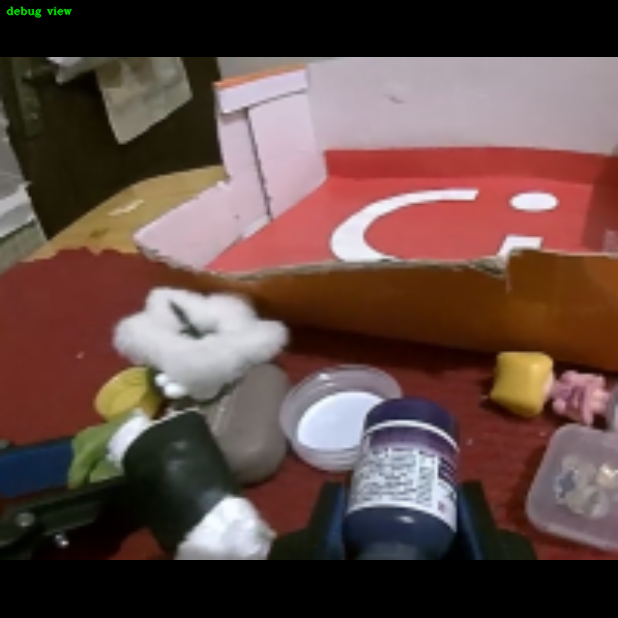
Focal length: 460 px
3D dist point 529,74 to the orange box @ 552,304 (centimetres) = 23.1
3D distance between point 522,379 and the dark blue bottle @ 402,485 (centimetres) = 6.5
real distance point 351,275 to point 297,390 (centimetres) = 4.5
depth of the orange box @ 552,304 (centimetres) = 12.9
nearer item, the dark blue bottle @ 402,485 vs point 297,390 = dark blue bottle @ 402,485
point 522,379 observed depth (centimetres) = 13.7
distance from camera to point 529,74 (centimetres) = 27.1
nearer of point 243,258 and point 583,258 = point 583,258
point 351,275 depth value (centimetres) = 15.2
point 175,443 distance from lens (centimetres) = 12.7
